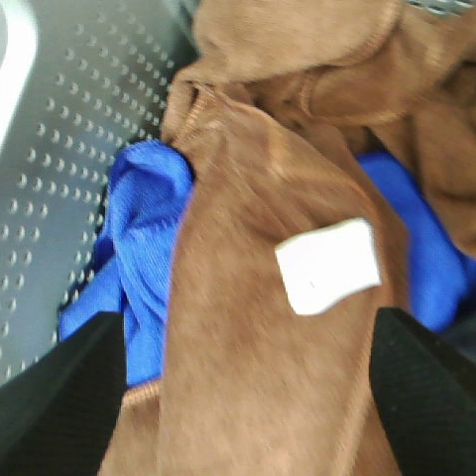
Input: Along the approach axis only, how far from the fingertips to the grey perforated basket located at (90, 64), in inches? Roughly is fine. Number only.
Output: 4
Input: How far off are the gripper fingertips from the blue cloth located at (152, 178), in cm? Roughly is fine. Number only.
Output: 15
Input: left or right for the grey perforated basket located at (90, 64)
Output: left
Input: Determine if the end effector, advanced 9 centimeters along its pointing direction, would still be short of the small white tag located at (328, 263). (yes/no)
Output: No
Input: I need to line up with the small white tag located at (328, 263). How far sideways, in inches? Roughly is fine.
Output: right by 1
